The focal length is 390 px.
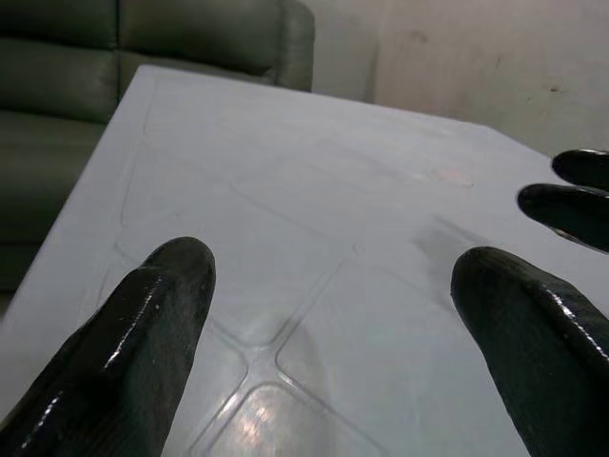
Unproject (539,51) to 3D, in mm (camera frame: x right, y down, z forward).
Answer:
(595, -453, 1003)

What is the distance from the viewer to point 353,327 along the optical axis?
0.187 m

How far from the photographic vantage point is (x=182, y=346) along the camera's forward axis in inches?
3.08

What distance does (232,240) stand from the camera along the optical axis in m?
0.232

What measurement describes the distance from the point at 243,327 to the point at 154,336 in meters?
0.110

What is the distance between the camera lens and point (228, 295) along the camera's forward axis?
18.7cm

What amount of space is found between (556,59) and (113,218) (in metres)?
1.115

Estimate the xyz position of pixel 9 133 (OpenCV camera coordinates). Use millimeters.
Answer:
(-736, -227, 942)

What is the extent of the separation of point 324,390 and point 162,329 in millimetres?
102

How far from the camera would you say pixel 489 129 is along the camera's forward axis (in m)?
0.861

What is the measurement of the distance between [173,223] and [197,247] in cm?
14.7

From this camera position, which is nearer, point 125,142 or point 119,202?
point 119,202

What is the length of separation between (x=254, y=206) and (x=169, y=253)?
191 mm

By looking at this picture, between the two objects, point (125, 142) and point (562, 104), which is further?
point (562, 104)

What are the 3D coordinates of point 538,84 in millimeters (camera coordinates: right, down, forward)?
(593, -370, 1004)

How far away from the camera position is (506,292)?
3.17 inches

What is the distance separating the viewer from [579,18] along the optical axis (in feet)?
3.002

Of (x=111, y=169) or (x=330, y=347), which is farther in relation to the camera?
(x=111, y=169)

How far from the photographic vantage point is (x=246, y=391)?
0.145 m

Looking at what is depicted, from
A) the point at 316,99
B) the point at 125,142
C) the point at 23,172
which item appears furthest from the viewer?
the point at 23,172

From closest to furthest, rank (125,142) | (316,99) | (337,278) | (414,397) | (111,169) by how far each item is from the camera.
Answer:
(414,397)
(337,278)
(111,169)
(125,142)
(316,99)

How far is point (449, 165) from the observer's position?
0.508 metres

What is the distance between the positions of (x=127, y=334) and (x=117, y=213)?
19.0 cm
